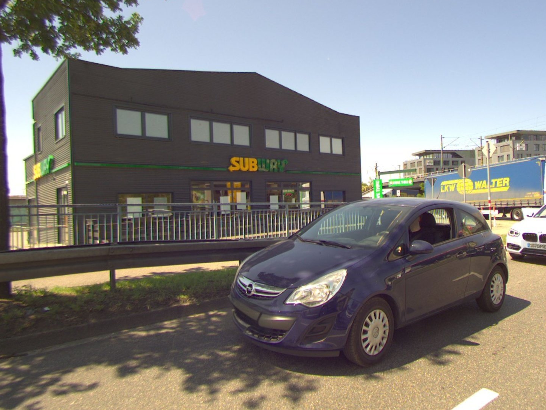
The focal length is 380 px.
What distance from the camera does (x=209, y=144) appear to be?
60.0 ft

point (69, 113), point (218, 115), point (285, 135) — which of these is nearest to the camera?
point (69, 113)

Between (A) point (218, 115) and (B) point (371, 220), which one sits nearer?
(B) point (371, 220)

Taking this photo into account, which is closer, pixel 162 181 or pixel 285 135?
pixel 162 181

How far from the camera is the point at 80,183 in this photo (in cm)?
1479

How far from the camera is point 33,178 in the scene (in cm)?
1950

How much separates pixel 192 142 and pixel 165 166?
1.77 meters

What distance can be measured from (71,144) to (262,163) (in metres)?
9.02

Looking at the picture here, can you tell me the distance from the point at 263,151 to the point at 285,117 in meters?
2.60

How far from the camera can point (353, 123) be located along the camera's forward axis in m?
25.5

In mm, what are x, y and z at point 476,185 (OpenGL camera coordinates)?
(16419, 1514, -29258)

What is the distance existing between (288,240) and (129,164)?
13.3 m

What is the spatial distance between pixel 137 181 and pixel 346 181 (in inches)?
541

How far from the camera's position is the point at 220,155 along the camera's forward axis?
61.3 ft

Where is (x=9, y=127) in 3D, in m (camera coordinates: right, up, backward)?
(-3.14, 0.89, -4.68)

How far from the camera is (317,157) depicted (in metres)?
23.2

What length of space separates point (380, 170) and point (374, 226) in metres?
17.1

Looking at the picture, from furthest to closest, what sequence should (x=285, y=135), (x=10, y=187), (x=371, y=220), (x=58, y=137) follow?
(x=285, y=135)
(x=58, y=137)
(x=371, y=220)
(x=10, y=187)

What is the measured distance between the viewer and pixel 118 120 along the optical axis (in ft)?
51.9

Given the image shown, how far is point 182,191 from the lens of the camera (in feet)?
57.4

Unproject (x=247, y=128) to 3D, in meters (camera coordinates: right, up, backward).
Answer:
(-1.30, 3.93, -19.95)

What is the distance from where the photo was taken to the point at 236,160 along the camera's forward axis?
19.3m

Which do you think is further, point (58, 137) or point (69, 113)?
point (58, 137)
